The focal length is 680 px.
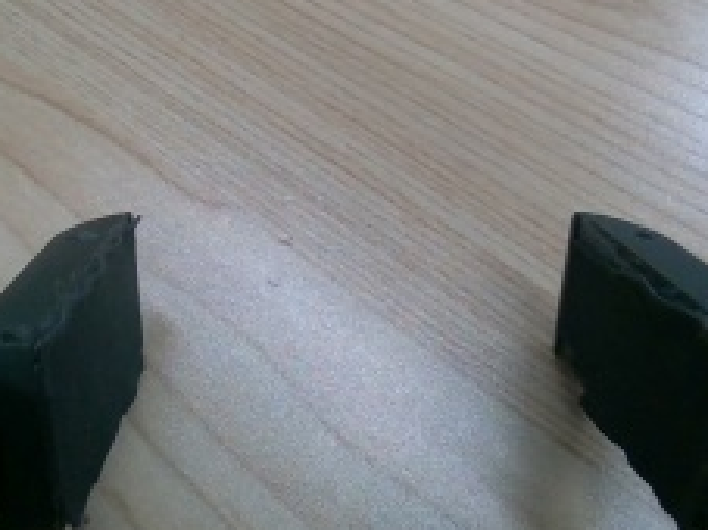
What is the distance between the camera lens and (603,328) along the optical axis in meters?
0.086

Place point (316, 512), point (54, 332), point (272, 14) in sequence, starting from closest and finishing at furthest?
point (54, 332), point (316, 512), point (272, 14)

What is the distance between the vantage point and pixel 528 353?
11.2 cm

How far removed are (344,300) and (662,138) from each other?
0.070 m

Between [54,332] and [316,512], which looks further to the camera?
[316,512]

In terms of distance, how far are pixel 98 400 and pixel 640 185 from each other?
0.101 meters

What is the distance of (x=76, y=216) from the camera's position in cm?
11.7

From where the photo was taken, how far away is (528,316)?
0.377 feet

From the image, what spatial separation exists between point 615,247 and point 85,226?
6.7cm

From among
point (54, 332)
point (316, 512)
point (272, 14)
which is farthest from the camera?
point (272, 14)

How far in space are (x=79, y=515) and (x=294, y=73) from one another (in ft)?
0.307

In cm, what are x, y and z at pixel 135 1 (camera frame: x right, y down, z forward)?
(-4.8, -5.7, 14.1)

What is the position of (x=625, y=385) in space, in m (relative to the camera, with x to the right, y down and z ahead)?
(0.031, 0.014, 0.082)

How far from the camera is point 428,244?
120mm

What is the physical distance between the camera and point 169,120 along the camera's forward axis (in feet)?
0.419

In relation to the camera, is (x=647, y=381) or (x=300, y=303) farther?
(x=300, y=303)

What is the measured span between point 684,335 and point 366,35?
9.3cm

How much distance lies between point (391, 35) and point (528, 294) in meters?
0.062

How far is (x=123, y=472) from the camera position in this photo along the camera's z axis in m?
0.099

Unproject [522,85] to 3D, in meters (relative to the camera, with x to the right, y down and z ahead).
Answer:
(0.033, -0.036, 0.137)

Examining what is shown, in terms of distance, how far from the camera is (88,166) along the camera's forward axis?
0.122m

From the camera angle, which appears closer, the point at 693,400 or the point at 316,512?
the point at 693,400

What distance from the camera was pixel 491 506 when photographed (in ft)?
0.333
